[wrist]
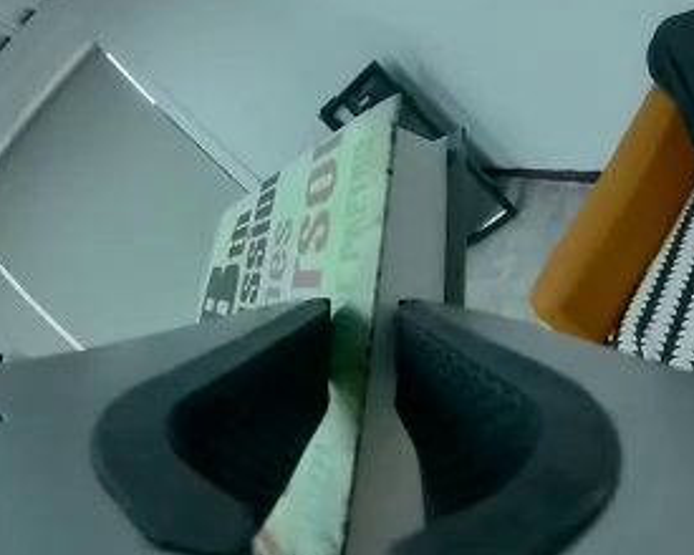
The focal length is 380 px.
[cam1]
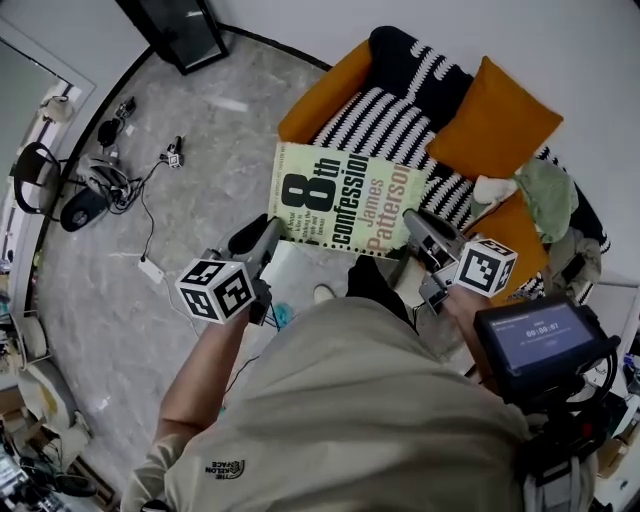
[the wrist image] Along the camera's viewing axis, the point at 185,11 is one thousand nine hundred eighty-six millimetres out.
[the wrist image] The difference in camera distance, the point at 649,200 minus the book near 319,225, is five hundred nine millimetres.
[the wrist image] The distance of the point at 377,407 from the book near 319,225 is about sixty millimetres.
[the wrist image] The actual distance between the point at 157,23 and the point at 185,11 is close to two hundred ten millimetres.
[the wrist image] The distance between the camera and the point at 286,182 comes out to one hundred forty-seven millimetres.
